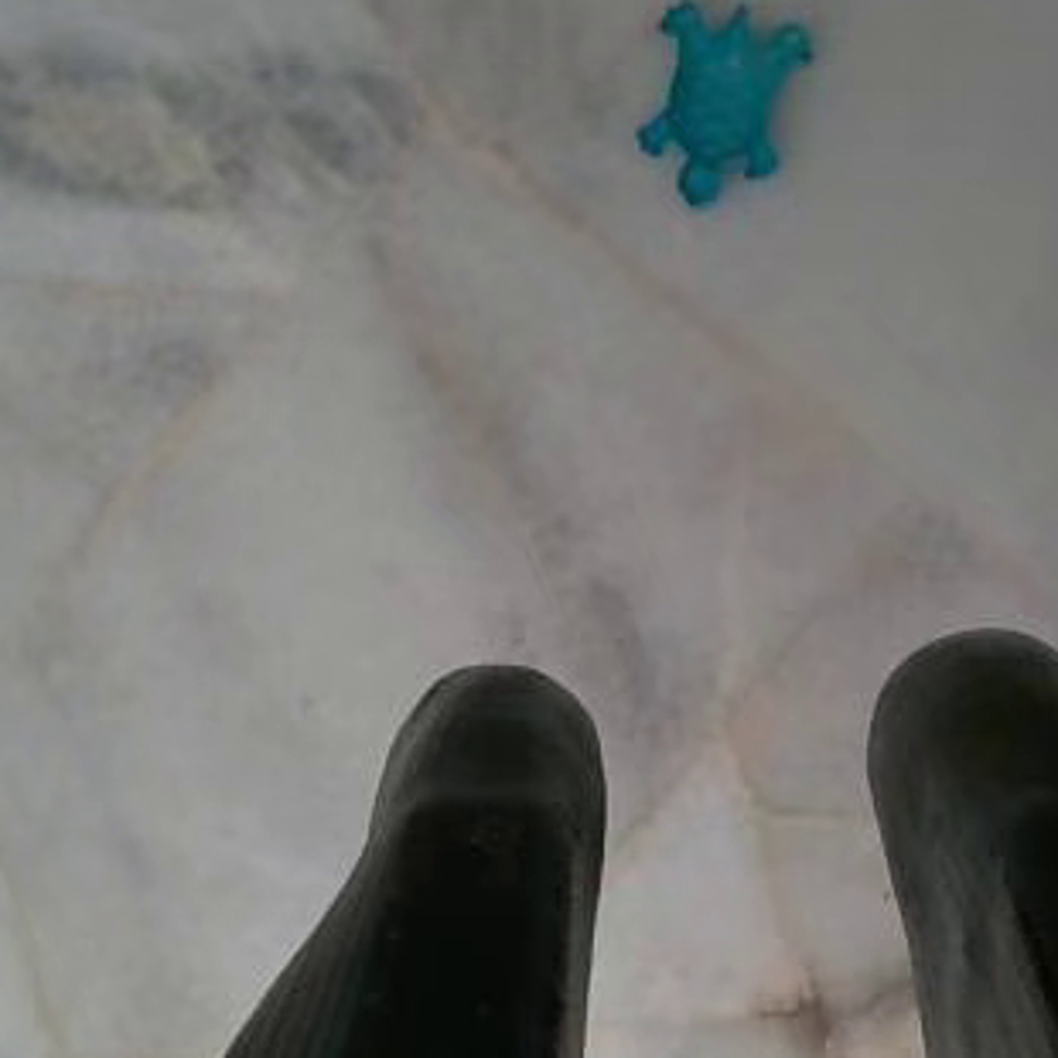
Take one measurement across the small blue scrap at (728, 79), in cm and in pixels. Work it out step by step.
Real size ≈ 9.1 cm
Edges: (702, 205), (743, 8)
Apparent size = √((743 − 702)² + (205 − 8)²) = 201 px
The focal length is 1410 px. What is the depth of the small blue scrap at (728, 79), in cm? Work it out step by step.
Distance from the camera = focal length × real size ÷ apparent size = 1410 × 9.1 ÷ 201 = 63.8 cm
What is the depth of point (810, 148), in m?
0.638
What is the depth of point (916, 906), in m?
0.091
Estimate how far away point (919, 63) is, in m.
0.629
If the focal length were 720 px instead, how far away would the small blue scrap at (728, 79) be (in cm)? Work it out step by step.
Distance from the camera = focal length × real size ÷ apparent size = 720 × 9.1 ÷ 201 = 32.6 cm
